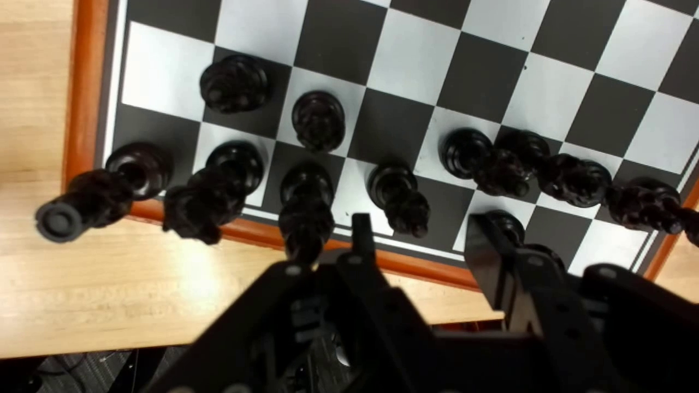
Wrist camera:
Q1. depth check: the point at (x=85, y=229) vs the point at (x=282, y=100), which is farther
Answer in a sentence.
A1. Checking the point at (x=85, y=229) against the point at (x=282, y=100), the farther from the camera turns out to be the point at (x=282, y=100).

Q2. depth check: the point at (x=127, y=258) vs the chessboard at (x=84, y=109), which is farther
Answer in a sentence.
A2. Checking the point at (x=127, y=258) against the chessboard at (x=84, y=109), the farther from the camera turns out to be the point at (x=127, y=258).

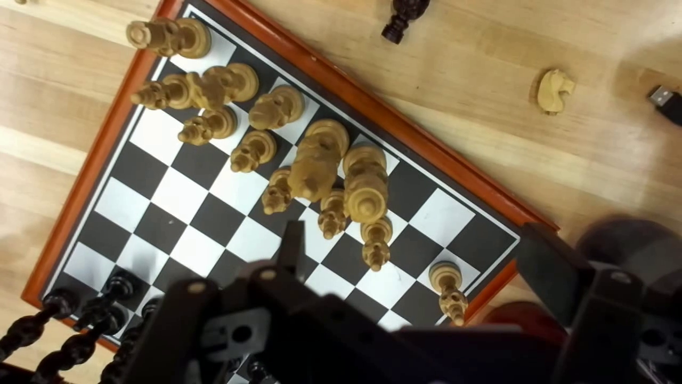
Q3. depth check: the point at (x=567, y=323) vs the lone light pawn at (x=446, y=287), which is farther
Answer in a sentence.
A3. Checking the point at (x=567, y=323) against the lone light pawn at (x=446, y=287), the farther from the camera turns out to be the lone light pawn at (x=446, y=287).

